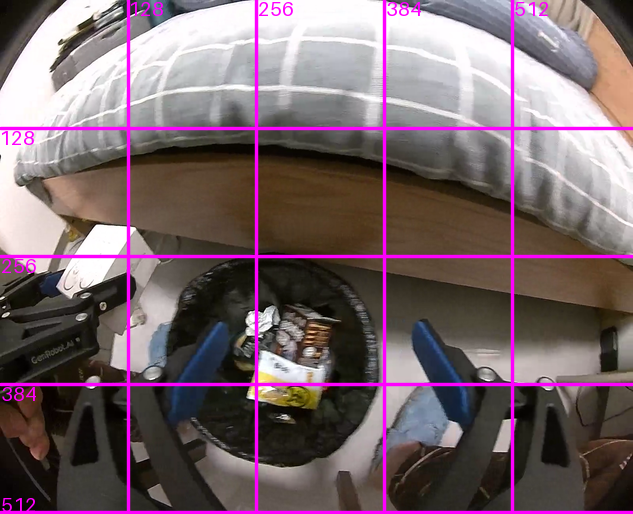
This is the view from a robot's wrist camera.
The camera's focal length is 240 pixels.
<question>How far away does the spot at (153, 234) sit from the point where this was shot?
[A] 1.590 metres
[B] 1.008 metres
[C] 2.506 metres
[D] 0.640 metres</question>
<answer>[D] 0.640 metres</answer>
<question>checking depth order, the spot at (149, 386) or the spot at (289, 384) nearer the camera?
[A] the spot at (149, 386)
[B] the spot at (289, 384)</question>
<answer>[A] the spot at (149, 386)</answer>
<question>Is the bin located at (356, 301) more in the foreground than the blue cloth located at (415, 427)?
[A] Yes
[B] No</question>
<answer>[A] Yes</answer>
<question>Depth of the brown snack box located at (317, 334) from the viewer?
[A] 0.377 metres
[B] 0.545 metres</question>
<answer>[A] 0.377 metres</answer>
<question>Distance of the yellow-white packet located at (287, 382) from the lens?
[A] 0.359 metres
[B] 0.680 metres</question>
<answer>[A] 0.359 metres</answer>
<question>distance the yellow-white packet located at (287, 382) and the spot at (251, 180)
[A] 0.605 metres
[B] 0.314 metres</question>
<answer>[B] 0.314 metres</answer>
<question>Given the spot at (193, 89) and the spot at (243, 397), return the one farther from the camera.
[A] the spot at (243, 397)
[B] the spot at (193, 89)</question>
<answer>[A] the spot at (243, 397)</answer>
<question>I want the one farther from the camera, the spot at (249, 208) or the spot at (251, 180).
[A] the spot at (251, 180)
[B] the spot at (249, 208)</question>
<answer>[B] the spot at (249, 208)</answer>
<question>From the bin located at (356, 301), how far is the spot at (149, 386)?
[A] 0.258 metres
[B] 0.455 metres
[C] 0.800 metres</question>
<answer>[A] 0.258 metres</answer>
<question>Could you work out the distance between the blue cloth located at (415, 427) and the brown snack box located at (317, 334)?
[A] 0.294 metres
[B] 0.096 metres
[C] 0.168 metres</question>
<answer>[A] 0.294 metres</answer>
